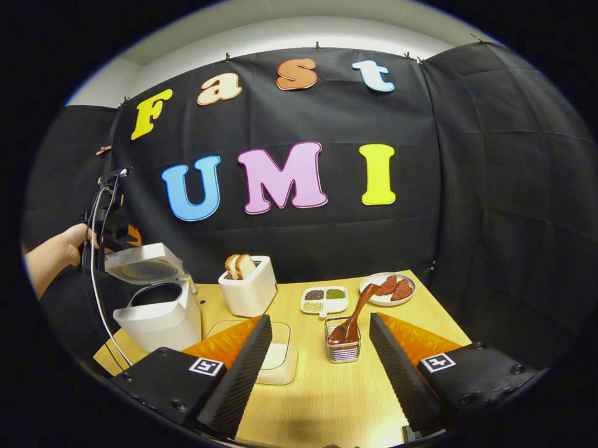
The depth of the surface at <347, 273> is 0.89 m.
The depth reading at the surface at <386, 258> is 0.88 m.
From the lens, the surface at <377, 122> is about 0.75 m away.
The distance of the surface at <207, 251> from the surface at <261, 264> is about 0.37 m.
